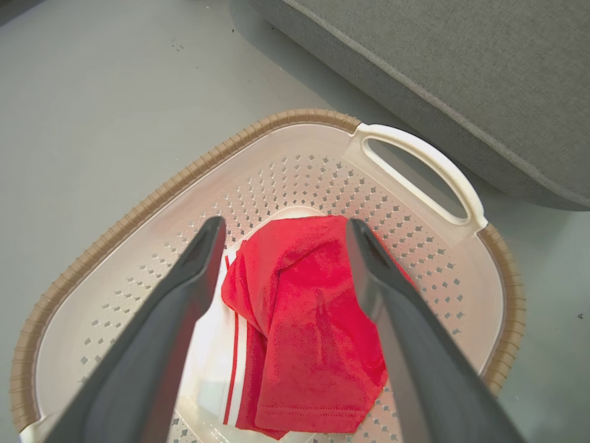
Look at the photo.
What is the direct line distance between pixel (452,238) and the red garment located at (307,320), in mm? 134 millimetres
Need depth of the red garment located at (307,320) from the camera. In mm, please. 262 millimetres
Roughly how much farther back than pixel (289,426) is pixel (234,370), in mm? 39 millimetres
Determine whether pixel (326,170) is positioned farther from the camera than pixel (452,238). Yes
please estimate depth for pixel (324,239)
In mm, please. 265 millimetres
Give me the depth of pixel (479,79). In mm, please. 249 millimetres
